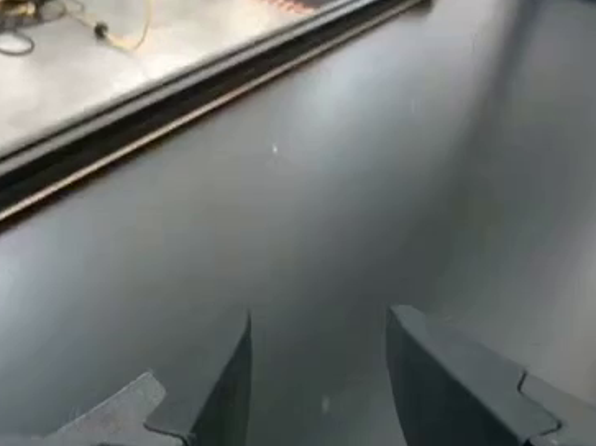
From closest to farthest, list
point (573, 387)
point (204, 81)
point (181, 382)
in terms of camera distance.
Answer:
1. point (181, 382)
2. point (573, 387)
3. point (204, 81)

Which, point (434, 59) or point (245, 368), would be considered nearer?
point (245, 368)

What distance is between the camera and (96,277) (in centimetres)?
21.9

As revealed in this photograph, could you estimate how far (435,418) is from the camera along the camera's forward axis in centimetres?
8.1

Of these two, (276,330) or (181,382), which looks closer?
(181,382)

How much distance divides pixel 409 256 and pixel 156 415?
7.59 inches

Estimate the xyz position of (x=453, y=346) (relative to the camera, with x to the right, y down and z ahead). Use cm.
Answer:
(2.4, 2.0, 8.4)

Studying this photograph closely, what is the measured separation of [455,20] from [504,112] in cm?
16.2

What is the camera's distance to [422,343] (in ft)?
0.284

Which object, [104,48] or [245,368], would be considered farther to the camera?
[104,48]

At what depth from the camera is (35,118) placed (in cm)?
180.2

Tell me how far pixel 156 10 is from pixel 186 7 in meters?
0.148

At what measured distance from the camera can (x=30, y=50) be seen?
7.133 ft

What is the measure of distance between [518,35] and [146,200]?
35.7 centimetres

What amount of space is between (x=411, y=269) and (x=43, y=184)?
0.181m

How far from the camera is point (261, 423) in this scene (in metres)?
0.176

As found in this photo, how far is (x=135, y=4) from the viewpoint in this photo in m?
2.626

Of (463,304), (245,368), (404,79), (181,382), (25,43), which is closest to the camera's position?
(181,382)

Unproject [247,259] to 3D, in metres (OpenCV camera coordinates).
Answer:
(-0.023, 0.016, 0.234)

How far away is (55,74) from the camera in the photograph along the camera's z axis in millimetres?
2041

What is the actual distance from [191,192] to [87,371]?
0.108 meters

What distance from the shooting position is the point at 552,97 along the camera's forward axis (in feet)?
1.224

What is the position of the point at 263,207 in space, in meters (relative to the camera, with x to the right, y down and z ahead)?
(-0.017, -0.007, 0.261)
